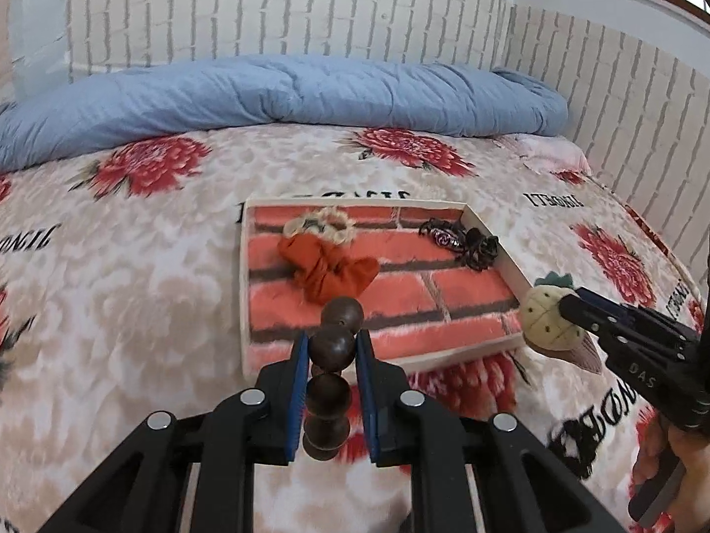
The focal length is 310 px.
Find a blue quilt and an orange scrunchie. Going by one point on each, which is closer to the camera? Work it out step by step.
Blue quilt: pixel (102, 111), depth ≈ 49.2 cm
Orange scrunchie: pixel (327, 274), depth ≈ 29.0 cm
Comparison: 29.0 < 49.2
Closer to the camera: orange scrunchie
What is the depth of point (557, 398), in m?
0.243
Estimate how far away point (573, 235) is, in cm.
49.1
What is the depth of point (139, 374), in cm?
21.5
